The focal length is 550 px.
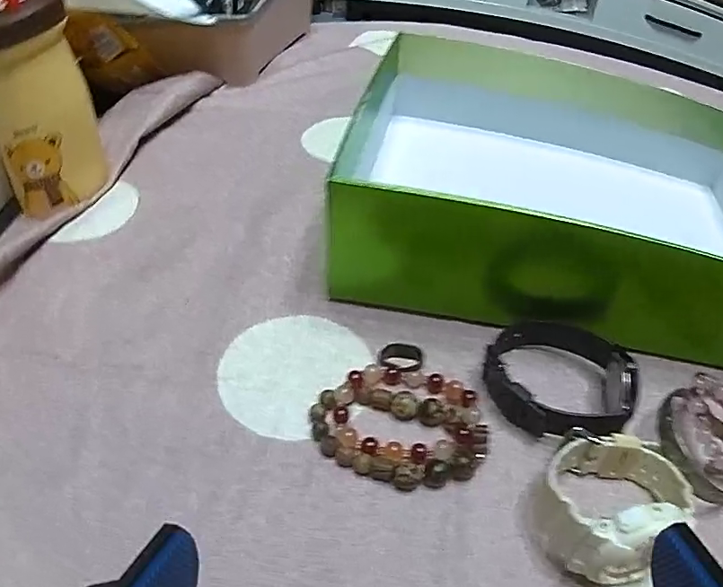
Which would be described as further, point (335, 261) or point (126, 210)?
point (126, 210)

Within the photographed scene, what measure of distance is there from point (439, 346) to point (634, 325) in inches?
3.87

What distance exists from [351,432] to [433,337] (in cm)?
6.9

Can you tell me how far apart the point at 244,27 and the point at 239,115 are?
0.266 feet

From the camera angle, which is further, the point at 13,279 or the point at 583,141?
the point at 583,141

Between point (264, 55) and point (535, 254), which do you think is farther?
point (264, 55)

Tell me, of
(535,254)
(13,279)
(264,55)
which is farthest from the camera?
(264,55)

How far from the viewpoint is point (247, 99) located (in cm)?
43.2

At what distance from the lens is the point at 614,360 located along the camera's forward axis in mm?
232

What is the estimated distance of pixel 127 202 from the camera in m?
0.332

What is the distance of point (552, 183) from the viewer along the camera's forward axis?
361 millimetres

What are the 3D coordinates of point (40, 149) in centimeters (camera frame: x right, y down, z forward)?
(-19.8, -9.4, 29.2)

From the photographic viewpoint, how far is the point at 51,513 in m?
0.192

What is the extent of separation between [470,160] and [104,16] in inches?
11.78

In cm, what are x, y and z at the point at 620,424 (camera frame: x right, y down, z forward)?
(11.1, 5.5, 21.4)

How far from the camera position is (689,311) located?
234 mm

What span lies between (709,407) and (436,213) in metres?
0.174

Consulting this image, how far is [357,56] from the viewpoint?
0.500 meters

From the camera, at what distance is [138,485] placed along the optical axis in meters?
0.204

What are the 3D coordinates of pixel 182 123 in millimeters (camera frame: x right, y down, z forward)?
(-141, -135, 404)

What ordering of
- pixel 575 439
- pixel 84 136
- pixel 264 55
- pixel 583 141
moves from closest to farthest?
pixel 575 439 → pixel 84 136 → pixel 583 141 → pixel 264 55

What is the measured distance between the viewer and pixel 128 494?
0.660 feet

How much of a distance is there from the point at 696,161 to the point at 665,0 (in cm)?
166.0
